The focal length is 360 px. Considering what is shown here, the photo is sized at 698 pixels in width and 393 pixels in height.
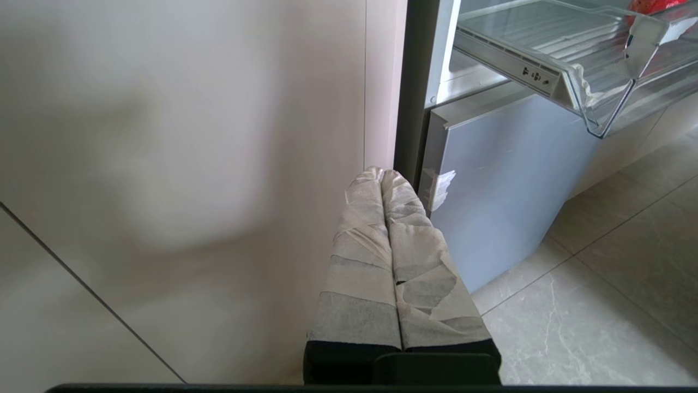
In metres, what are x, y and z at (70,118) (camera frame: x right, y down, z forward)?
(-0.280, -0.081, 0.371)

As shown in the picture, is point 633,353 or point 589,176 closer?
point 633,353

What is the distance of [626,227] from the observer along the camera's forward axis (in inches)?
54.42

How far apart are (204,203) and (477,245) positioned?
2.310 ft

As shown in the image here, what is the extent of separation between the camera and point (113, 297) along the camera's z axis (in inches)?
21.56

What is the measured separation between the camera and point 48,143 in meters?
0.376

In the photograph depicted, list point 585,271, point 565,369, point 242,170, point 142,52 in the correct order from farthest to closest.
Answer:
1. point 585,271
2. point 565,369
3. point 242,170
4. point 142,52

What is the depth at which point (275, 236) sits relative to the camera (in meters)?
0.646

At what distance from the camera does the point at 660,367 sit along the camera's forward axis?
3.480 feet

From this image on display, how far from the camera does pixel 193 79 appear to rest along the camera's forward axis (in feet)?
1.338

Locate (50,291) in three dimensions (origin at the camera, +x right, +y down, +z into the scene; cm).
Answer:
(-39.4, 12.7, 48.6)

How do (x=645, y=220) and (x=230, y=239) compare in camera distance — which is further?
(x=645, y=220)

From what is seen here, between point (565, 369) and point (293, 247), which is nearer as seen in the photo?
point (293, 247)

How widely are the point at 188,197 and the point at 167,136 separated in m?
0.100

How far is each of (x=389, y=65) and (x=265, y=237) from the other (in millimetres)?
349

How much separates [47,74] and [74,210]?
167mm

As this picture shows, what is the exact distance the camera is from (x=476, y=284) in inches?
45.76

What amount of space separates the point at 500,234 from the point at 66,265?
935mm

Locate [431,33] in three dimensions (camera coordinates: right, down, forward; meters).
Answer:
(0.126, -0.239, 0.522)

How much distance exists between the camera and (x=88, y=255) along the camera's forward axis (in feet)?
1.574

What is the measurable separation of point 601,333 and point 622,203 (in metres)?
0.619

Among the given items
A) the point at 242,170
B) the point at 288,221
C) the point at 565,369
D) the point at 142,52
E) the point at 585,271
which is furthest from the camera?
the point at 585,271

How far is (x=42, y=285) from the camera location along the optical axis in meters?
0.474
